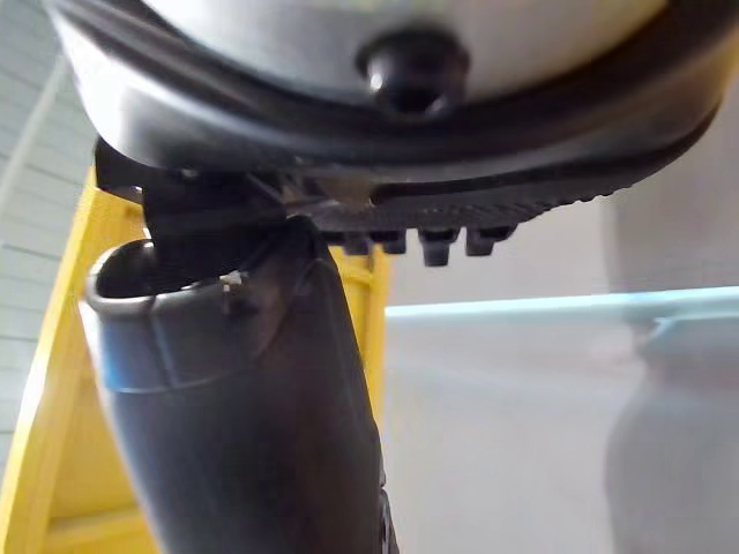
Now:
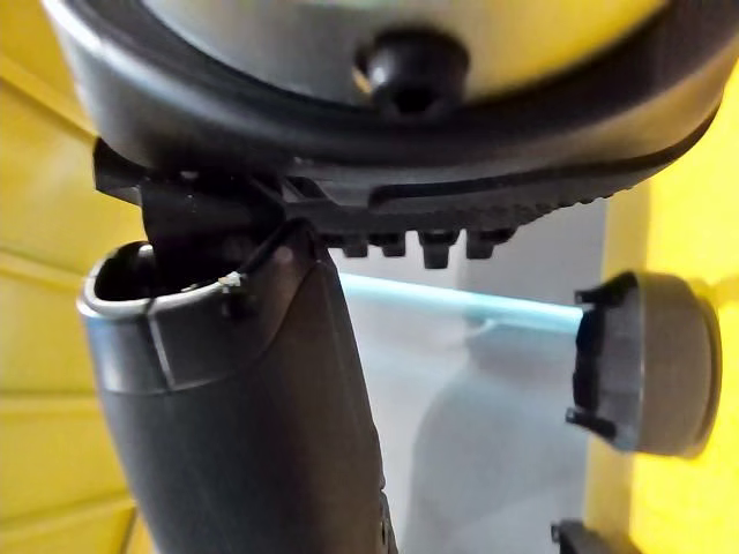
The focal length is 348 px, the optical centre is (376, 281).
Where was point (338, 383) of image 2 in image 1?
on the gripper
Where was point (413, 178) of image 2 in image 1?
on the gripper
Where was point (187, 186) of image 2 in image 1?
on the gripper
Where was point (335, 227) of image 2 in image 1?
on the gripper
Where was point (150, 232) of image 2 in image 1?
on the gripper
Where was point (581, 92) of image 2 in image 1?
on the gripper
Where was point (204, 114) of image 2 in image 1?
moved
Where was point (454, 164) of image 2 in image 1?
on the gripper
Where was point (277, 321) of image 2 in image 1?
on the gripper
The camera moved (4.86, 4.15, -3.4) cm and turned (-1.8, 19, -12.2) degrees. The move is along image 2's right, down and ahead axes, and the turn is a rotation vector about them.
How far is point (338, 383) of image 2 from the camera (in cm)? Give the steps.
In image 1: it moves with the camera, so can't triangulate
Estimated depth: about 7.9 cm
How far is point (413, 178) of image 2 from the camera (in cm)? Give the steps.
In image 1: it moves with the camera, so can't triangulate
Estimated depth: about 6.2 cm
